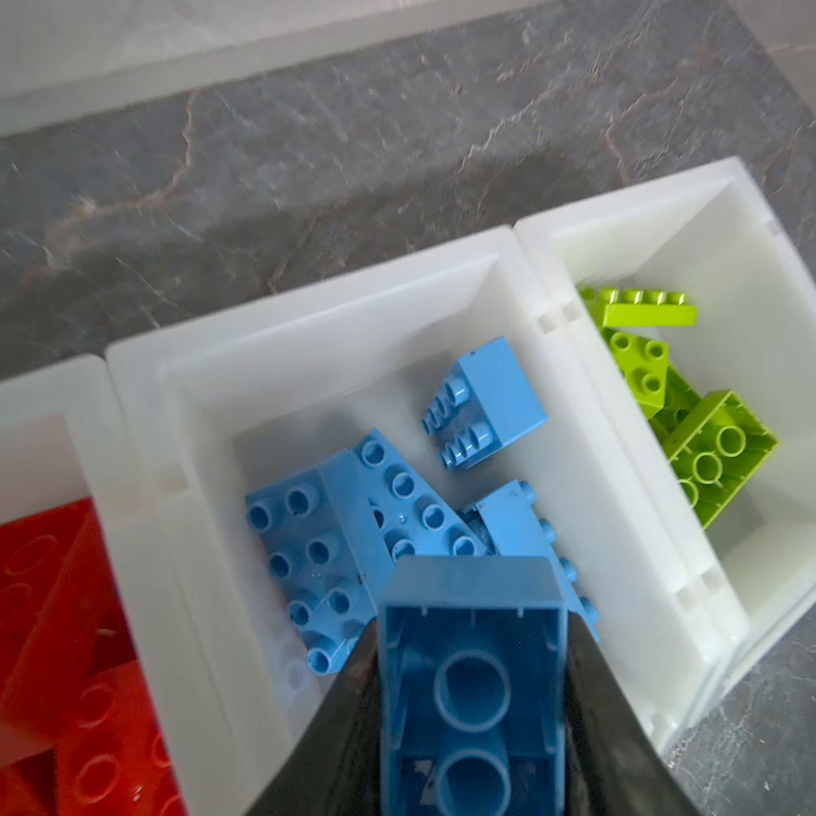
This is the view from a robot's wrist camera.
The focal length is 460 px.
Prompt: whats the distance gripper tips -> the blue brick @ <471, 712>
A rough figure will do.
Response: Roughly 2 centimeters.

